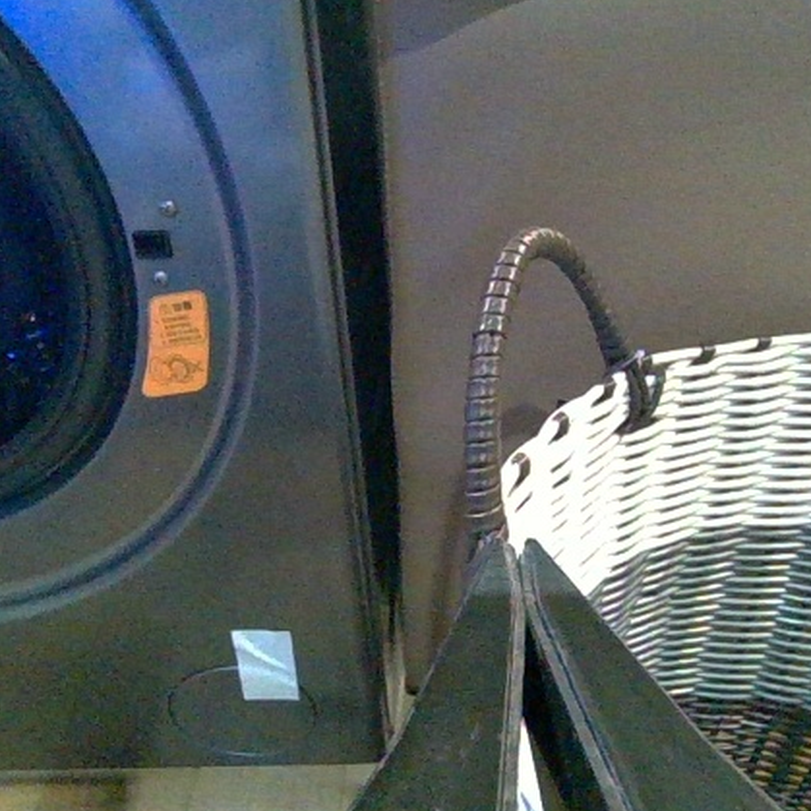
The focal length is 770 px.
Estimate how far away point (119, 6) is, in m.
0.33
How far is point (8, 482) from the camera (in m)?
0.47
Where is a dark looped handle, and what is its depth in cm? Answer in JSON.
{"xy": [533, 244], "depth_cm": 27.0}
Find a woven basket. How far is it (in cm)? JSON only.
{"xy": [804, 519], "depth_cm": 43.6}
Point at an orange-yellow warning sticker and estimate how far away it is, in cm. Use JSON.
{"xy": [175, 370], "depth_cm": 42.6}
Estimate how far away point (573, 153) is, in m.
0.38
